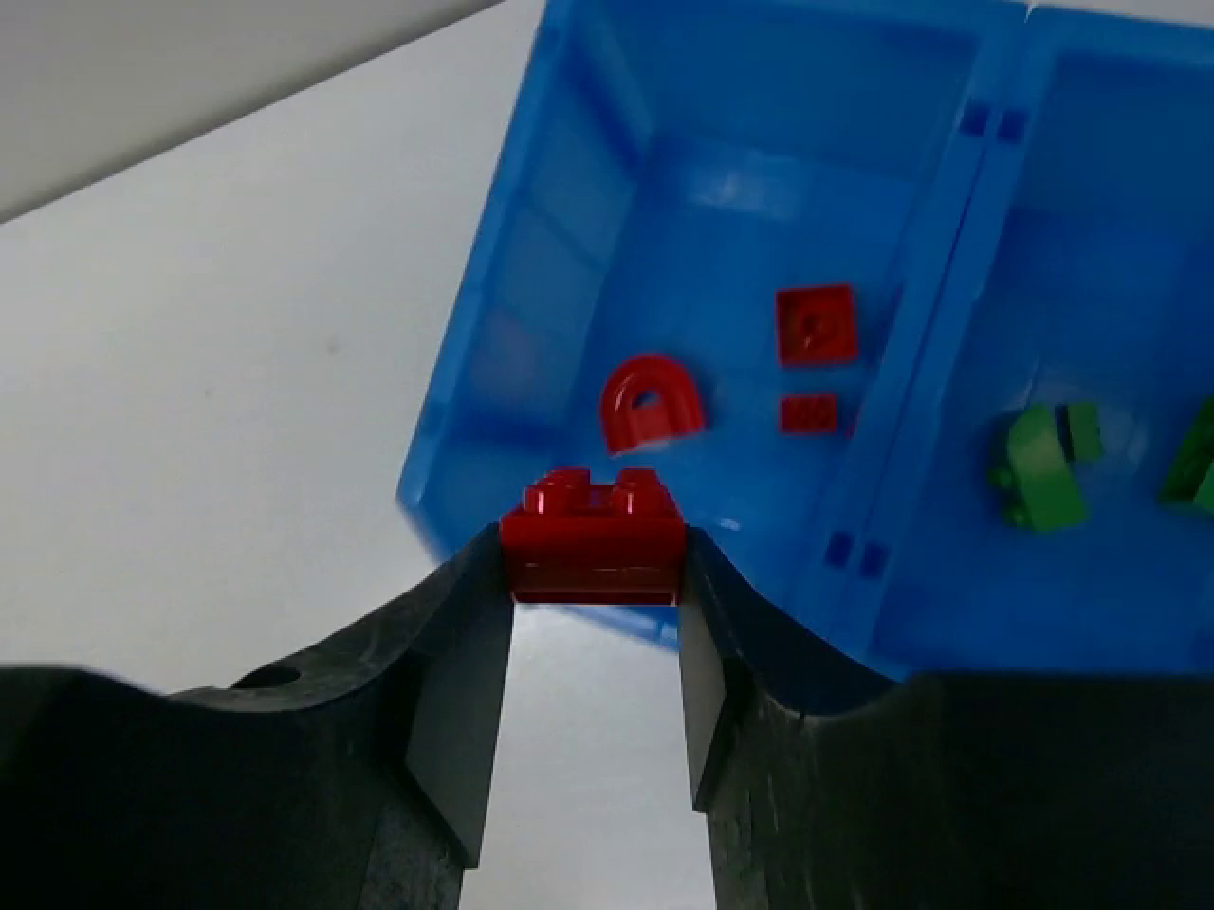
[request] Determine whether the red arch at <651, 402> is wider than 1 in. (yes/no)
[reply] Yes.
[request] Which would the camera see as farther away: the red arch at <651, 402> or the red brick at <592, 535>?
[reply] red arch
